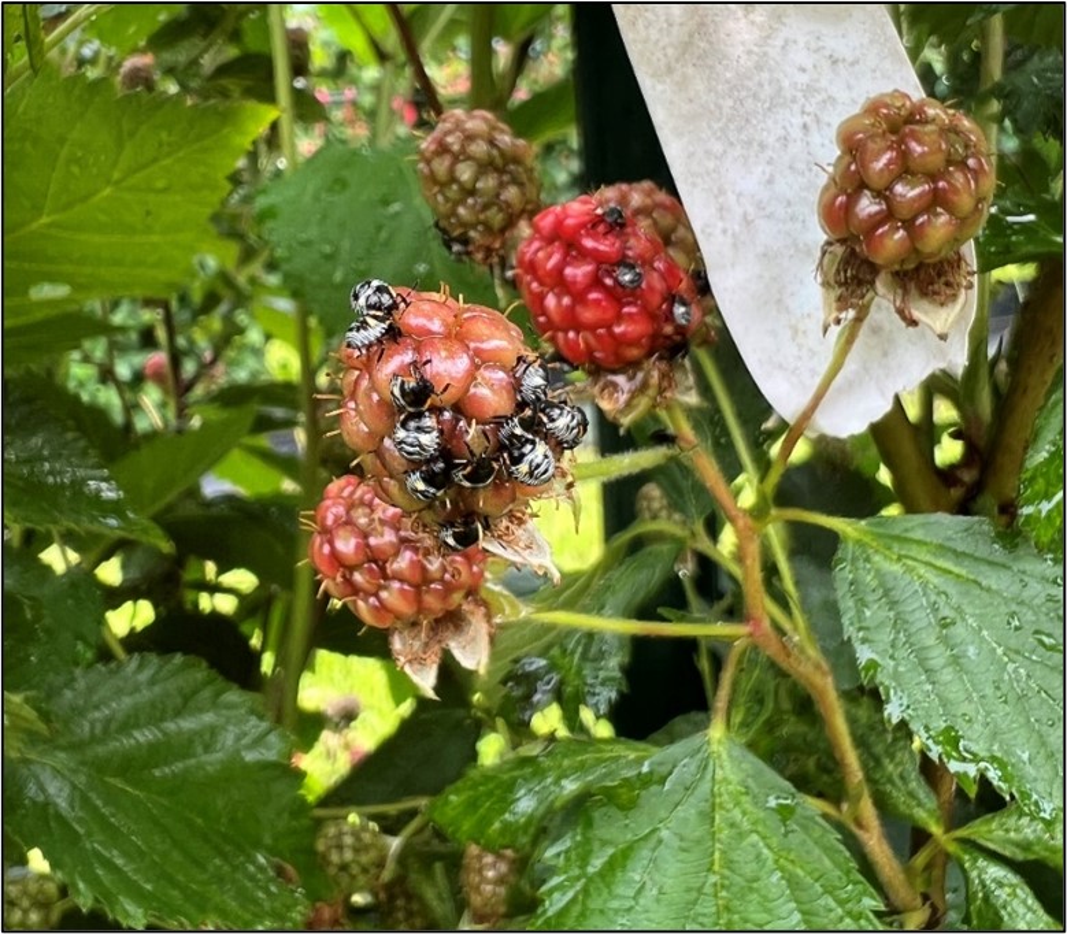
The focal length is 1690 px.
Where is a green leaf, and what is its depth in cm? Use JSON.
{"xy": [703, 852], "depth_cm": 19.7}
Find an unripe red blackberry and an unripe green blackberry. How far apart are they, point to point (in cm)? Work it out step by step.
Unripe red blackberry: at (451, 412), depth ~ 15.7 cm
Unripe green blackberry: at (907, 182), depth ~ 18.0 cm
Difference across the image ~ 5.4 cm
Depth difference = 18.0 - 15.7 = 2.3 cm
Distance = sqrt(difference across the image**2 + depth difference**2) = sqrt(5.4**2 + 2.3**2) = 5.9 cm
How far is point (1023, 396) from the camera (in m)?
0.236
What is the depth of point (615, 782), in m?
0.204
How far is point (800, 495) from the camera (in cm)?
26.1
